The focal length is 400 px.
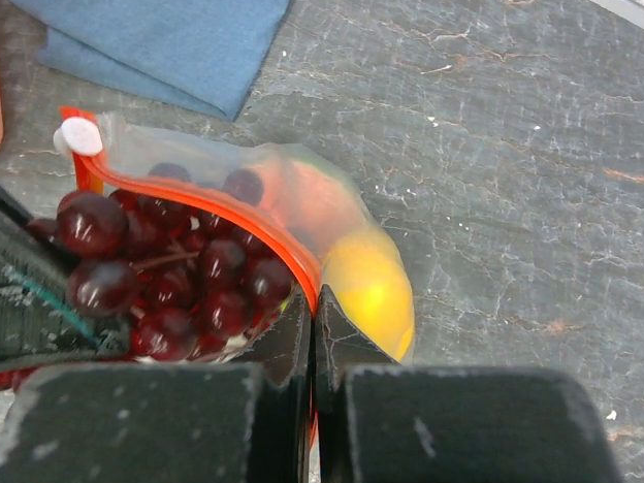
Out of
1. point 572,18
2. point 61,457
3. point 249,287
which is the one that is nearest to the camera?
point 61,457

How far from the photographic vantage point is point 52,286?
0.113 meters

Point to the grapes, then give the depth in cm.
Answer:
(165, 279), 13.4 cm

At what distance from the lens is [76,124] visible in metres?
0.153

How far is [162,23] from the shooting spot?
15.33 inches

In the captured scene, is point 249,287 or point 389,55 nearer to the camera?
point 249,287

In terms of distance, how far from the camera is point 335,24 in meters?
0.412

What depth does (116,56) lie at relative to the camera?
0.377 m

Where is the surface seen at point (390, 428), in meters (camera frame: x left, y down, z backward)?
(-0.005, 0.015, -0.031)

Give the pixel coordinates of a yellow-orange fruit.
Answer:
(373, 289)

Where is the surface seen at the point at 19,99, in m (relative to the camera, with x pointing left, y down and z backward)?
(0.293, -0.137, -0.383)

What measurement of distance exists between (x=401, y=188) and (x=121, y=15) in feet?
1.046

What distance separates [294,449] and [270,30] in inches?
16.34

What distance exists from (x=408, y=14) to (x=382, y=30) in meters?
0.033

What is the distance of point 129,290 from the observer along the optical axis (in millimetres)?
119

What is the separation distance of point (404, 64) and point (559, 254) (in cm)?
24.6

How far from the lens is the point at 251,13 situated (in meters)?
0.397

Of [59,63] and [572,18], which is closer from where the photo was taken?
[59,63]

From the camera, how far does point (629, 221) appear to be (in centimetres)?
40.4
